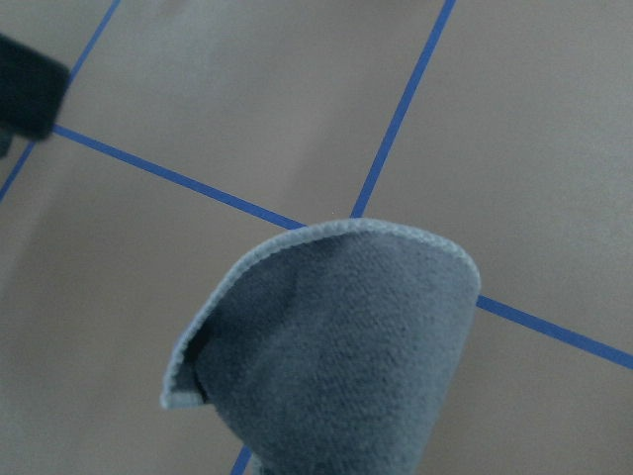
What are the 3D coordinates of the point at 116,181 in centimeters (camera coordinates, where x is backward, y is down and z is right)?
(-49.1, -5.9, -21.7)

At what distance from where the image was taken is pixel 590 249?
363 millimetres

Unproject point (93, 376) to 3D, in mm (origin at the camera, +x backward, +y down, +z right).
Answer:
(-435, 134, -213)

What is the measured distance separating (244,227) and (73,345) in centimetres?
20.6

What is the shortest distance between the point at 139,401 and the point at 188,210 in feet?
0.606

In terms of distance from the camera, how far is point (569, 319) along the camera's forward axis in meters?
0.353

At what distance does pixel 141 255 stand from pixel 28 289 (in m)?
0.135

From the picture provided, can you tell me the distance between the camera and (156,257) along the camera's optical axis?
0.454m

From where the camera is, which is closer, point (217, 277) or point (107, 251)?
point (217, 277)

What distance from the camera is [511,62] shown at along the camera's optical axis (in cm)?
42.2

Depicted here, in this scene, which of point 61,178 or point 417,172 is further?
point 61,178

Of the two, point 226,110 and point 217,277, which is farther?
point 226,110

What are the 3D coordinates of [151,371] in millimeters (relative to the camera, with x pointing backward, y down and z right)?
(-421, 125, -153)

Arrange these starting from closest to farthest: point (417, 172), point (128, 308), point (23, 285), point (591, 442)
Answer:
1. point (591, 442)
2. point (417, 172)
3. point (128, 308)
4. point (23, 285)

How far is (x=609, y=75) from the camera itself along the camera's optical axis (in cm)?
39.7

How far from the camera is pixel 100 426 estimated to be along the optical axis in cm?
41.9

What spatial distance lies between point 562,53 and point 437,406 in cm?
39.8

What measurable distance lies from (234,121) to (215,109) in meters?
0.030

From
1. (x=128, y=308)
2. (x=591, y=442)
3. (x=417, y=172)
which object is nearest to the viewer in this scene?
(x=591, y=442)

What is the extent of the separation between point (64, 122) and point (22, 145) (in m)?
0.060

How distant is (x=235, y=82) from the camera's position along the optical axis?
1.609 ft

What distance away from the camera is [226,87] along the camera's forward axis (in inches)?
19.37

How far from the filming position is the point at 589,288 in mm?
355
